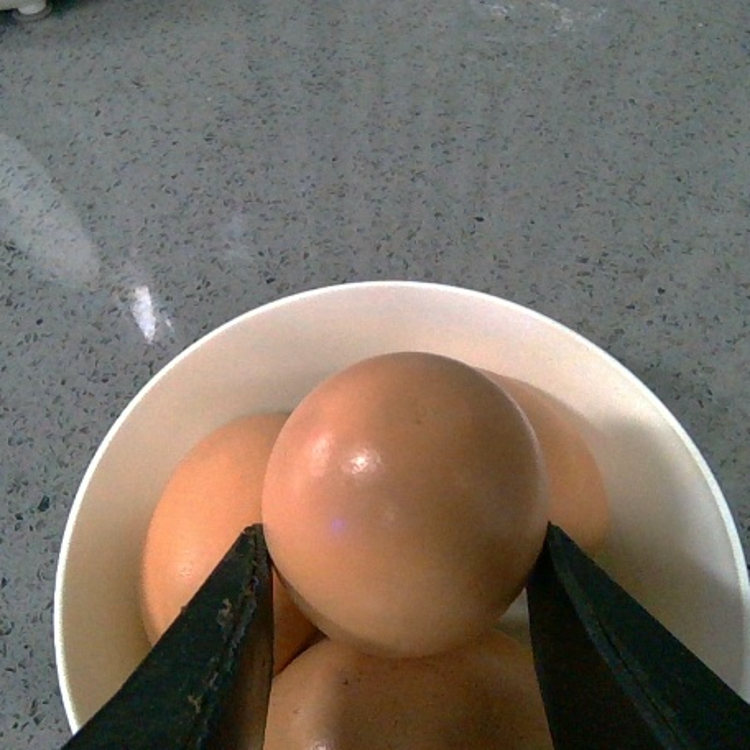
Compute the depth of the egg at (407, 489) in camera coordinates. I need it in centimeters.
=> 8.2 cm
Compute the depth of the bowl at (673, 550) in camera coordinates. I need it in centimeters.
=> 12.1 cm
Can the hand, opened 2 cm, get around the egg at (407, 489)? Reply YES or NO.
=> NO
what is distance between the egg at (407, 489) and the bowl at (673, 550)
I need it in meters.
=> 0.069 m
